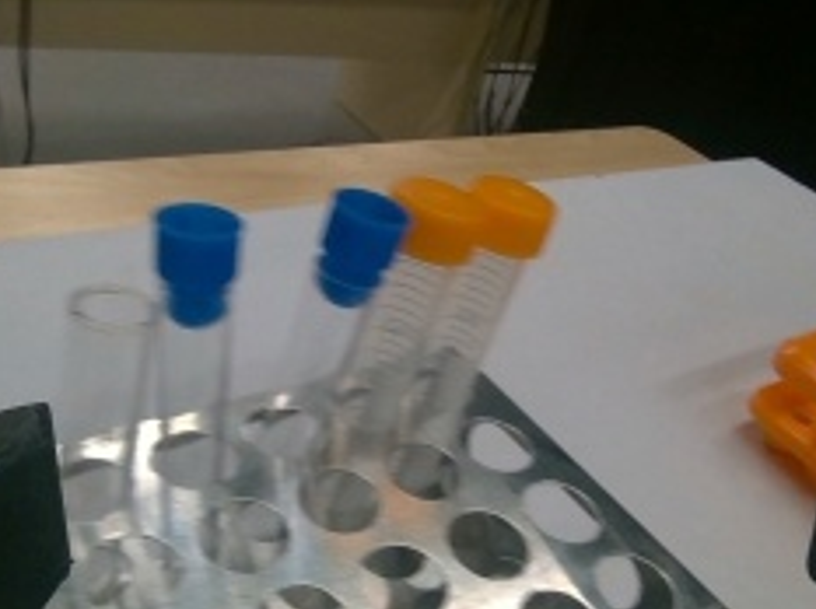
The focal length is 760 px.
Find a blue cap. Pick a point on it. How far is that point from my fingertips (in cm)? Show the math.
Where the fingertips would meet: at (421, 466), depth ~ 11.4 cm
Blue cap: at (201, 229), depth ~ 13.4 cm
Forward = object depth - fingertip depth = 13.4 - 11.4 = 2.0 cm
Right of the fingertips ~ -3.7 cm
Down from the fingertips ~ -4.0 cm
Straight-line distance = sqrt(forward**2 + right**2 + down**2) = sqrt(2.0**2 + (-3.7)**2 + (-4.0)**2) = 5.8 cm
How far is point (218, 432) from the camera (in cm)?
16.8
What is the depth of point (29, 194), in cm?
40.1
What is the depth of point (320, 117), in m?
2.239
